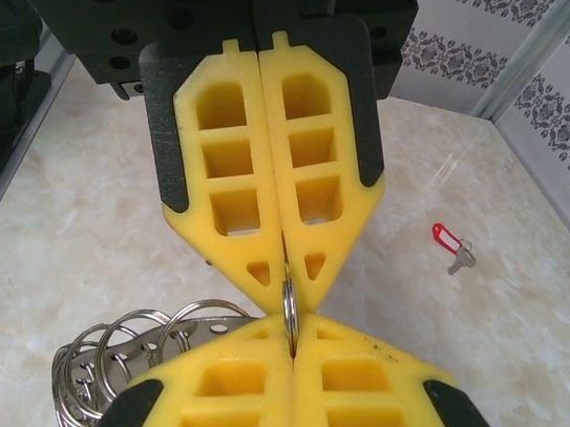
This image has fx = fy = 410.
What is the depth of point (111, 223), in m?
0.364
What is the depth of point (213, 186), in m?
0.091
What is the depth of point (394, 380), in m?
0.065
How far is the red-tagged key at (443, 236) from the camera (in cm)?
48.2
